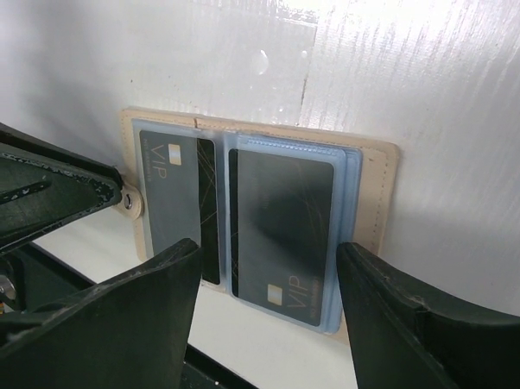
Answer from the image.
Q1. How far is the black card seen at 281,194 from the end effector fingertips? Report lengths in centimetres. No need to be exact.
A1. 3 centimetres

